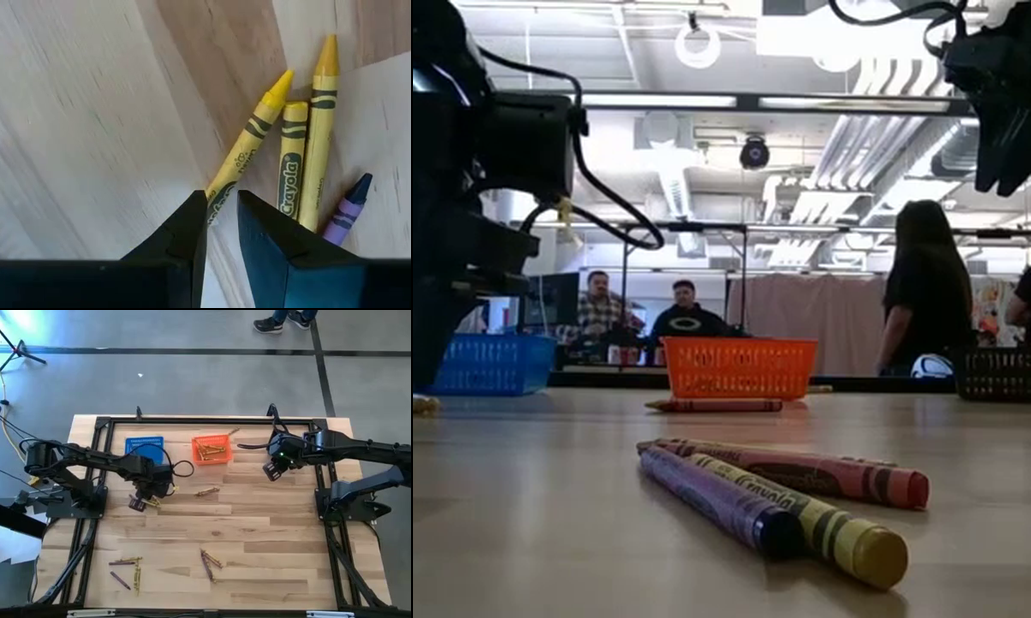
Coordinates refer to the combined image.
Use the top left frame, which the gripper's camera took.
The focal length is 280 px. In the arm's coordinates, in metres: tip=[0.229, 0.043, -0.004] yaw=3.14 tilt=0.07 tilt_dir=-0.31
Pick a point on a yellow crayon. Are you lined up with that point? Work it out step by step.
Yellow crayon: pixel (253, 133)
Going straight down, the gripper lands at: (224, 202)
Gap right in the image ~ 0.009 m
Gap up in the image ~ 0.029 m
Image right, in the arm's axes = (cos(yaw), sin(yaw)) = (cos(3.14), sin(3.14)) = (-1.000, 0.002)
Image up, in the arm's axes = (-sin(yaw), cos(yaw)) = (-0.002, -1.000)
Move = gap right * image right + gap up * image up = 0.009 * (-1.000, 0.002) + 0.029 * (-0.002, -1.000) = (-0.009, -0.029) m
Goal = tip + move = (0.229, 0.043) + (-0.009, -0.029) = (0.220, 0.014) m
Distance to move = sqrt((-0.009)**2 + (-0.029)**2) = 0.030 m
Lined up (within 0.02 m)? 0.030 >= 0.02, so no
